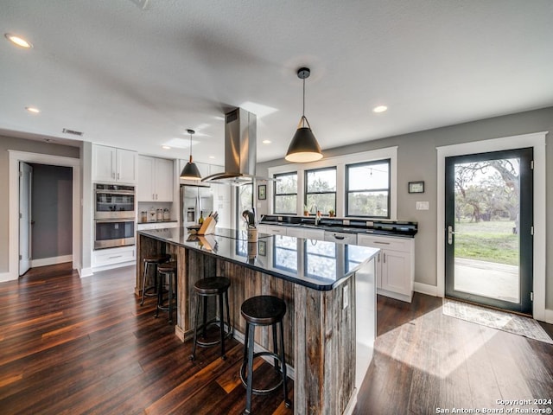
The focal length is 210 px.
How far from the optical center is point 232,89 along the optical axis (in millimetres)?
2178

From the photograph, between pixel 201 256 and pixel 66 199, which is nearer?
pixel 201 256

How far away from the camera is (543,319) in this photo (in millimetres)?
2500

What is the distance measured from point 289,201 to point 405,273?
9.69 feet

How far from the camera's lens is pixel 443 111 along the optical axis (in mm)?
2688

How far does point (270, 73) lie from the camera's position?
191 cm

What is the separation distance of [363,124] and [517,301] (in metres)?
3.01

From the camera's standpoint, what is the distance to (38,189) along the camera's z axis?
465 centimetres

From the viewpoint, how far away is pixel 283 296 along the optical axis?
1.74m

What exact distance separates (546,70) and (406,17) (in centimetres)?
163

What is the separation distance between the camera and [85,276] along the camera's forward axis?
3.97 metres

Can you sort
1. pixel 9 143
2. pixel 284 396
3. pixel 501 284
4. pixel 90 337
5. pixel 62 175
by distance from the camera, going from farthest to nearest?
pixel 62 175 > pixel 9 143 > pixel 501 284 > pixel 90 337 > pixel 284 396

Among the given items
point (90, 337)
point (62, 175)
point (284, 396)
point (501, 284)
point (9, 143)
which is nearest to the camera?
point (284, 396)

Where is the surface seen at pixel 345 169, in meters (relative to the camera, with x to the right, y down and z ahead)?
(1.38, -0.77, 4.27)

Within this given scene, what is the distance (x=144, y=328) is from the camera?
2295mm

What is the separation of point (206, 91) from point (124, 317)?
2731 mm

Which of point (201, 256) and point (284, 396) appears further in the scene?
point (201, 256)

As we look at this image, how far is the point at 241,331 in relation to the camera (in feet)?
6.97

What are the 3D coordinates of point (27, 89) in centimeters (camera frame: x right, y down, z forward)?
(-255, -121, 218)

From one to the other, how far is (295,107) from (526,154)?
2922mm

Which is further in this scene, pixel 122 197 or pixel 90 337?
pixel 122 197

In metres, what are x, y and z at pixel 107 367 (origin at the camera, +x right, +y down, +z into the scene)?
(-1.38, 1.31, 1.74)

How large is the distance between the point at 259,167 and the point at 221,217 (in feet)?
6.01
